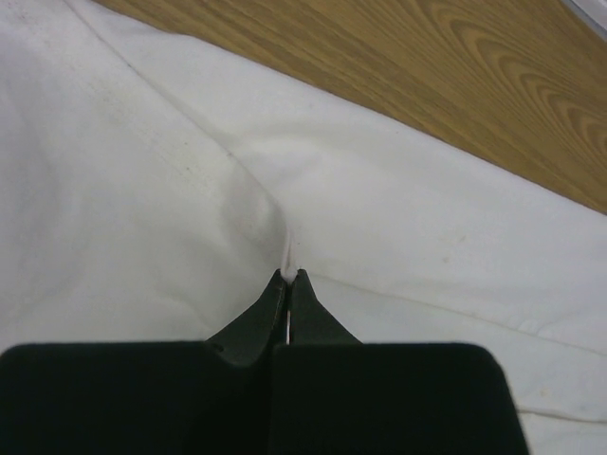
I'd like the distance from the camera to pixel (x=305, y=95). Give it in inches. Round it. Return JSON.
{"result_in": 7}
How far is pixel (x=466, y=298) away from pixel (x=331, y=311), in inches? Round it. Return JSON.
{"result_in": 4}
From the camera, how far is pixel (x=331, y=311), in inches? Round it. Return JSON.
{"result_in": 8}
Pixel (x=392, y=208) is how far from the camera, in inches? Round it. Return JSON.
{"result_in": 8}
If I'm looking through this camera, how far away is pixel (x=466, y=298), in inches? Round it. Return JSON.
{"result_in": 9}
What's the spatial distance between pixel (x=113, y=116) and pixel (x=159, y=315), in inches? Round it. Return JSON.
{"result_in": 4}
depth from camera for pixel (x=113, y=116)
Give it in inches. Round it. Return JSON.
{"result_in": 6}
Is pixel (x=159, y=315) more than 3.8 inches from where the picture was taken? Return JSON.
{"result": true}
